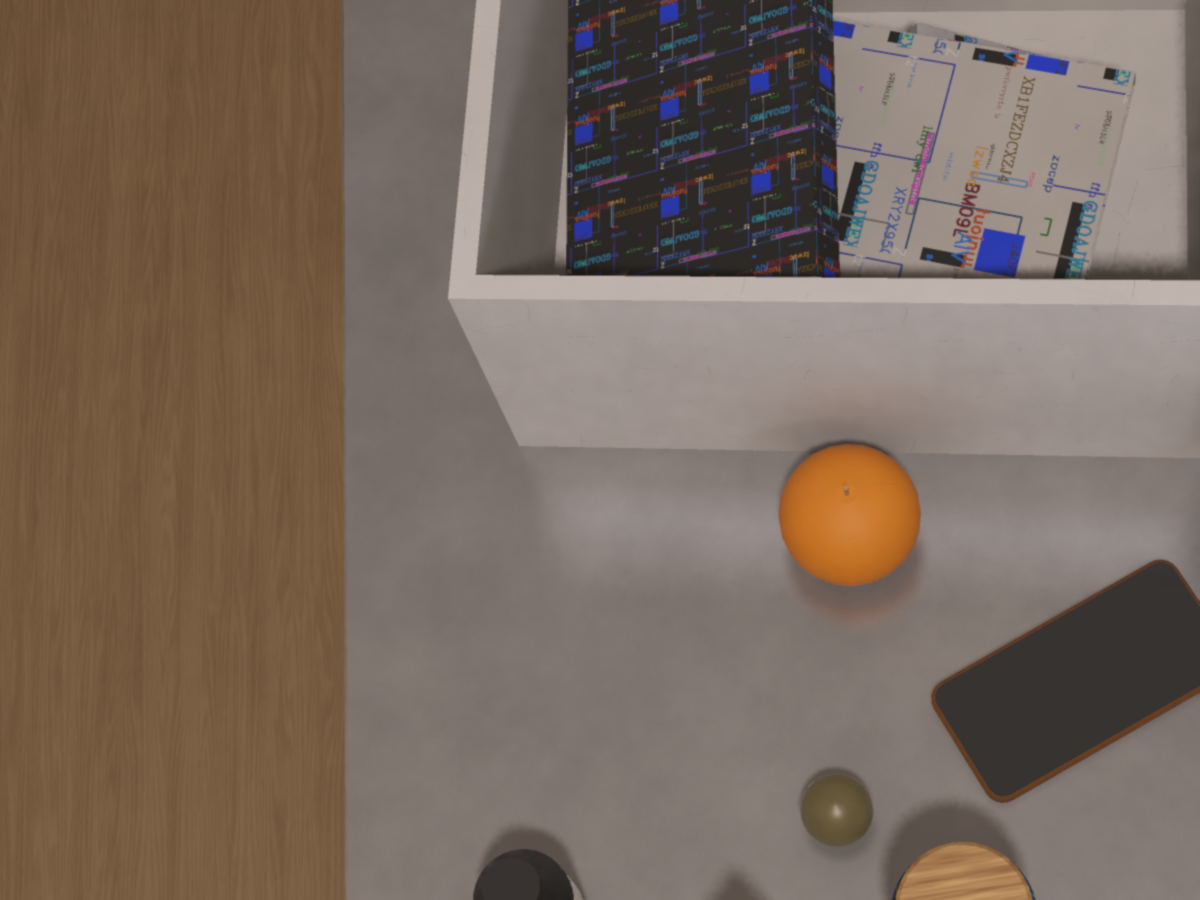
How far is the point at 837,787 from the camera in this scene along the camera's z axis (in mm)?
1361

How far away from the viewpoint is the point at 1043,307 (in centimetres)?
124.9

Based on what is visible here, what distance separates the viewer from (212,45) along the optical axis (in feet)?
8.26

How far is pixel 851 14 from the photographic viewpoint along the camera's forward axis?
1559 mm

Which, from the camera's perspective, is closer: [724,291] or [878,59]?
[724,291]

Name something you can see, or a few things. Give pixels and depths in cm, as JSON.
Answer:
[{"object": "ball", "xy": [836, 810], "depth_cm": 135.5}]

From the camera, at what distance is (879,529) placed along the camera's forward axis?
1.38m

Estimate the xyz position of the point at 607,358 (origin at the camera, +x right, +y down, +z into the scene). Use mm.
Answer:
(4, -49, 1353)

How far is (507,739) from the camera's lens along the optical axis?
4.705ft

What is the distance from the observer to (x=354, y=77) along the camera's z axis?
5.232 feet

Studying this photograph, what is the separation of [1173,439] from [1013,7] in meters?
0.30

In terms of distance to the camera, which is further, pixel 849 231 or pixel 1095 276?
pixel 1095 276

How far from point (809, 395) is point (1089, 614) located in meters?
0.20

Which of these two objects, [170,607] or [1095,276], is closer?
[1095,276]

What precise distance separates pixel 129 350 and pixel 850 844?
1237mm

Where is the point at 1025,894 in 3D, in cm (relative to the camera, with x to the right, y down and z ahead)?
(20.5, 21.4, 122.0)

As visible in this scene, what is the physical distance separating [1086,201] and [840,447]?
18.9 cm

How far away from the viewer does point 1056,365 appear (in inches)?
51.93
